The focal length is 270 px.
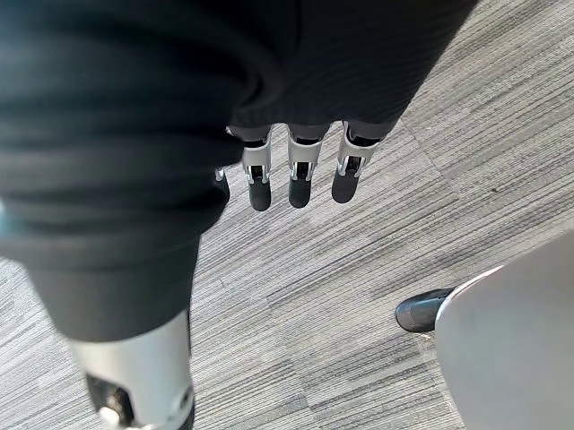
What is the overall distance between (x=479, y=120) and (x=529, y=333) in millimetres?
526

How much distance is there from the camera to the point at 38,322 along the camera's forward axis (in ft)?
3.23

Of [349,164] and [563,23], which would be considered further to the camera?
[563,23]

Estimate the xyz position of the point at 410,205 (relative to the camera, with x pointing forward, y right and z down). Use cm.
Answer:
(56.9, 27.2, -4.3)

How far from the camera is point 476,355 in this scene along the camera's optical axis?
0.19m

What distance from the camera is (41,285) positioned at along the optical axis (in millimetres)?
49

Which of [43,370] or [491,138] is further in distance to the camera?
[43,370]

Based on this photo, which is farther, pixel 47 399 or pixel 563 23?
pixel 47 399

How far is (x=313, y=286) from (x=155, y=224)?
603mm

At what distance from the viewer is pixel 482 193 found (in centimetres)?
52.5

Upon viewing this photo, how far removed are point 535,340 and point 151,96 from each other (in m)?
0.24

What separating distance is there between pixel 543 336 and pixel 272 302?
1.761ft

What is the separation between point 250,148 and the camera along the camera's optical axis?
0.463 feet

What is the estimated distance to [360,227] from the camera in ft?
1.97

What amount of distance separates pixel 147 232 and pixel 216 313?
28.18 inches

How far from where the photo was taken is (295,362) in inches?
24.24

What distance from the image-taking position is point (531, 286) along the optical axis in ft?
0.58

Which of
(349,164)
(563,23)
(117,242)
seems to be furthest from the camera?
(563,23)

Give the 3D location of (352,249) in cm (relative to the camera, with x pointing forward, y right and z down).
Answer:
(60.2, 15.9, 5.2)

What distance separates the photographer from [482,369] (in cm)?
18.9

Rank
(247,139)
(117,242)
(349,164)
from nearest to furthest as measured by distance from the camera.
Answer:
1. (117,242)
2. (247,139)
3. (349,164)

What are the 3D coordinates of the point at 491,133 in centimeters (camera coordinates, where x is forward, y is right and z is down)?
(53.4, 41.7, -18.2)

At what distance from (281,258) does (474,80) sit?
55.9 cm
